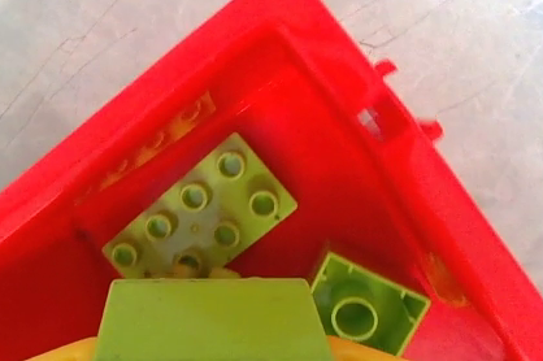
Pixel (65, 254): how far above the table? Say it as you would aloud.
Twenty-two millimetres

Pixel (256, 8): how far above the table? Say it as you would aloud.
Seventy-seven millimetres

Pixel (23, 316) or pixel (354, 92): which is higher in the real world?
Pixel (354, 92)

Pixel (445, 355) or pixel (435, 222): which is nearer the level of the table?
Pixel (445, 355)

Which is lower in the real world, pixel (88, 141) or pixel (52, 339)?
Pixel (52, 339)

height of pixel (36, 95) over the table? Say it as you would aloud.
Zero millimetres

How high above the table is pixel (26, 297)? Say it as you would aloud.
Forty-nine millimetres

